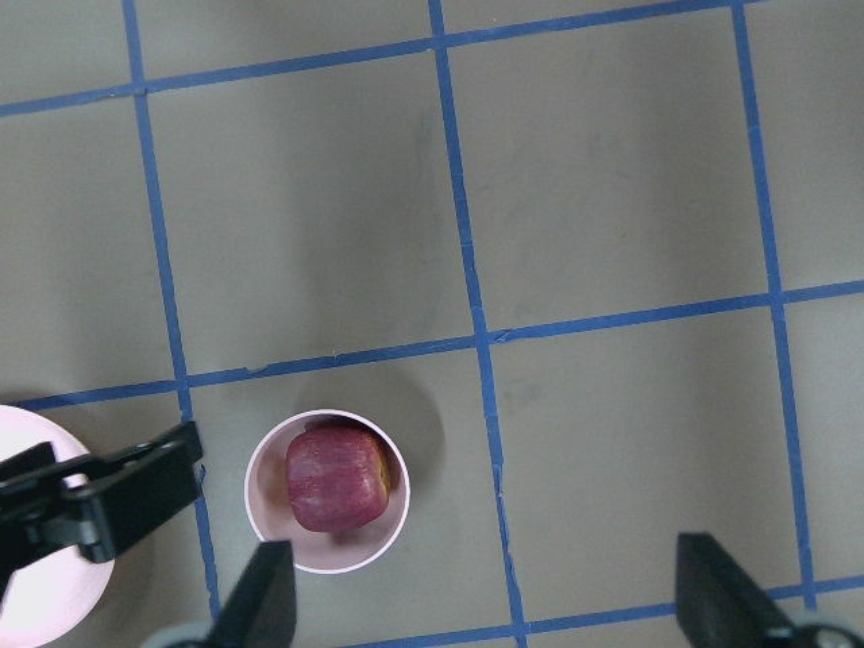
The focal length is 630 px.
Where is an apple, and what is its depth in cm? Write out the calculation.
Position in the image: (338, 475)
Opposite edges: (331, 427), (344, 531)
Apparent size = √((344 - 331)² + (531 - 427)²) = 105 px
Physical size ≈ 7.5 cm
Depth = focal length · physical size / apparent size = 630 · 7.5 / 105 = 45.0 cm
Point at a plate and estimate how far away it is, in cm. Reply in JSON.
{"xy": [51, 593], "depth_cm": 50.5}
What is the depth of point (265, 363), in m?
0.505
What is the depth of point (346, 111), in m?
0.497
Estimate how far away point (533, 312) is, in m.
0.501
